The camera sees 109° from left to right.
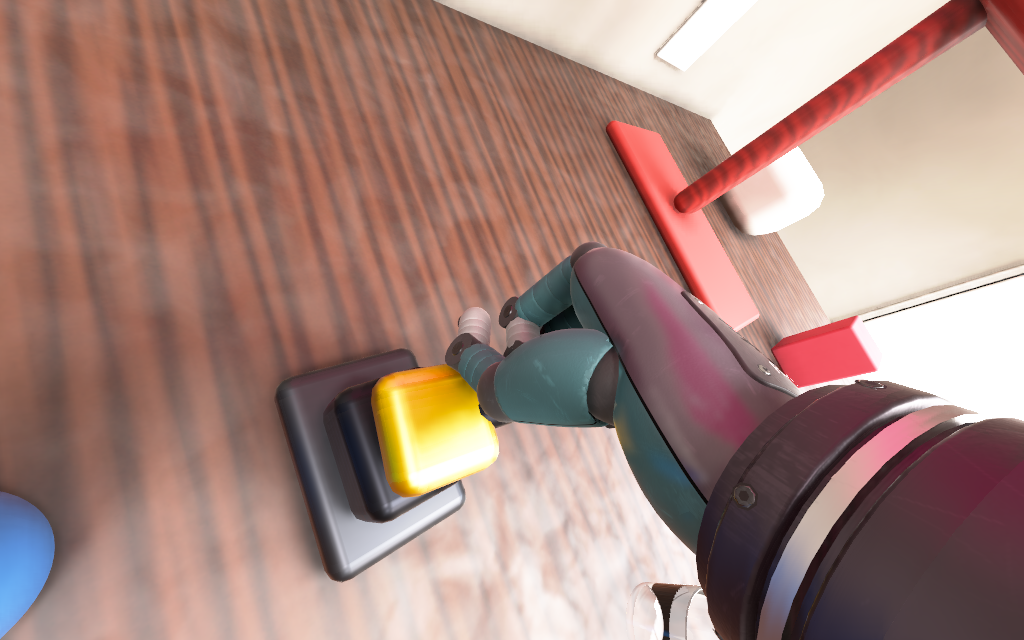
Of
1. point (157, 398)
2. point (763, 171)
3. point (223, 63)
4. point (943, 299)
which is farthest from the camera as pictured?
point (943, 299)

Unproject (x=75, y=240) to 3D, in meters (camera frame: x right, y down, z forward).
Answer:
(-0.244, -0.044, 0.204)

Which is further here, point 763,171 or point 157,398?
point 763,171

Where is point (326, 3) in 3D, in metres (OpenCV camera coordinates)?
(-0.197, -0.337, 0.389)

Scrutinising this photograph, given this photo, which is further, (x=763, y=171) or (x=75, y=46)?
(x=763, y=171)

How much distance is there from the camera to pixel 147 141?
0.243 m

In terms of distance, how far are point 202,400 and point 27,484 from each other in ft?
0.218

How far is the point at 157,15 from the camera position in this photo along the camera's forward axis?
0.919 ft

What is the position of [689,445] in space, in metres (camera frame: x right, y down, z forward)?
(0.035, 0.024, 0.071)

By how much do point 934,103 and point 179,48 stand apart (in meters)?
2.214

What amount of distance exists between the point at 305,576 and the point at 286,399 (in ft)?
0.325

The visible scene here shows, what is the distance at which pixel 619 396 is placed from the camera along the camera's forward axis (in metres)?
0.090

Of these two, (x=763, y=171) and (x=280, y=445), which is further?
(x=763, y=171)

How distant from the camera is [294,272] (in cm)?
26.5

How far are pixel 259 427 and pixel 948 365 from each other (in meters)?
2.215

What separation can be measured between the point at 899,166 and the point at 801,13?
1.051 metres

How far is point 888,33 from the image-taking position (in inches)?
44.23

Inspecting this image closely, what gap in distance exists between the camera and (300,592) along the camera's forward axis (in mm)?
201

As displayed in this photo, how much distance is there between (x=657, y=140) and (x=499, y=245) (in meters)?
0.539

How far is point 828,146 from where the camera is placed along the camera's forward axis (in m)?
1.600

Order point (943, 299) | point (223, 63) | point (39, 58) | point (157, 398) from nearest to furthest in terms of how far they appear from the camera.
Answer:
point (157, 398)
point (39, 58)
point (223, 63)
point (943, 299)

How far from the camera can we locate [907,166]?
1.445 m

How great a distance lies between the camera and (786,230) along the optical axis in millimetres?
1764
